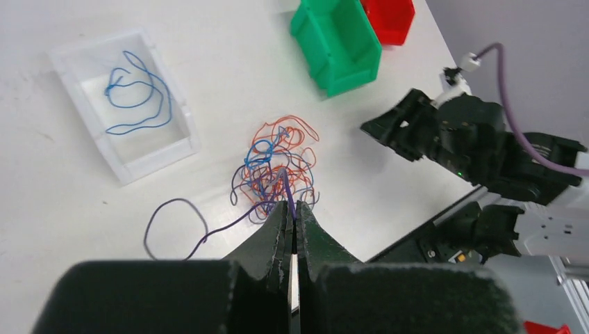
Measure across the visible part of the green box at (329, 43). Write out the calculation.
Actual size ≈ 13.3 cm
Endpoints: (304, 55), (370, 25)
Size in the image = √((370 - 304)² + (55 - 25)²) = 72 px
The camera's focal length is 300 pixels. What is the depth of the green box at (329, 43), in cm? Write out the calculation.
Distance = focal length × actual size / size in the image = 300 × 13.3 / 72 = 55.4 cm
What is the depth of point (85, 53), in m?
0.386
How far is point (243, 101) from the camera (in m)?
0.522
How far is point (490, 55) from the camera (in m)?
0.715
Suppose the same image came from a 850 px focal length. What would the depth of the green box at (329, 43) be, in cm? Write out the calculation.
Distance = focal length × actual size / size in the image = 850 × 13.3 / 72 = 157.0 cm
